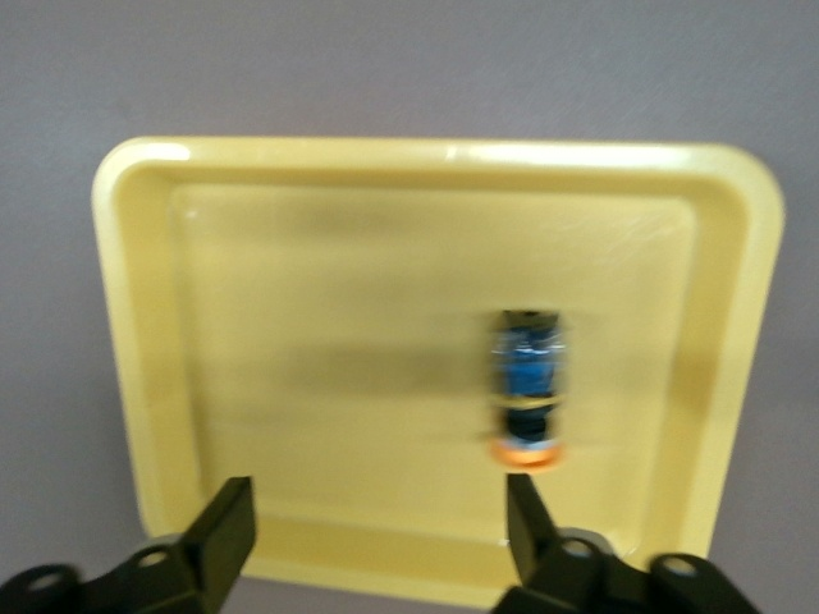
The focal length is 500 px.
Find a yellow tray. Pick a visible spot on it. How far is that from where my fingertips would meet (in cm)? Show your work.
Where the fingertips would meet: at (379, 489), depth: about 16.4 cm
Yellow tray: at (309, 291), depth: about 28.1 cm
Forward = object depth - fingertip depth = 28.1 - 16.4 = 11.7 cm
Right of the fingertips: about -4.8 cm
Down from the fingertips: about -7.0 cm
Total distance = sqrt(forward^2 + right^2 + down^2) = sqrt(11.7^2 + (-4.8)^2 + (-7.0)^2) = 14.5 cm
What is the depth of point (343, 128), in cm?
25.3
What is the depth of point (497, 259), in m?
0.26
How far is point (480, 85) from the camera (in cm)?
23.9
